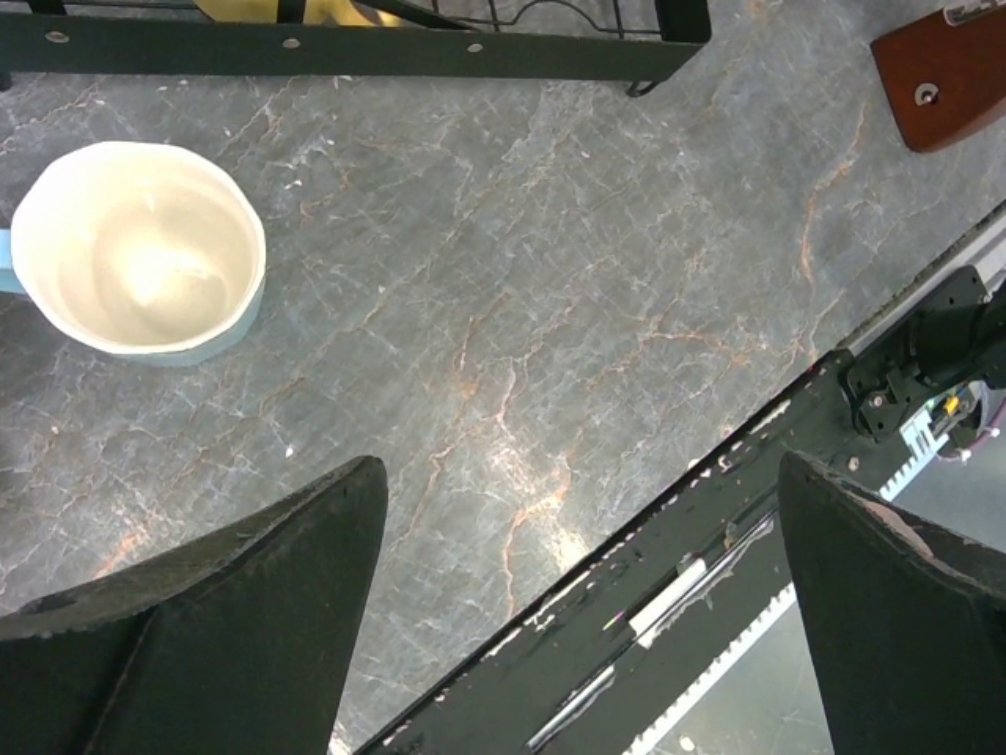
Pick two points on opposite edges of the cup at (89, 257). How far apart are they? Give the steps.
Actual size ~ 7.6 cm
Edges: (58, 329), (140, 143)
Size in pixels = sqrt((140 - 58)**2 + (329 - 143)**2) = 203 px
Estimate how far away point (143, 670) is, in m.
0.068
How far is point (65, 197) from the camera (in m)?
0.248
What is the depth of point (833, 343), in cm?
55.1
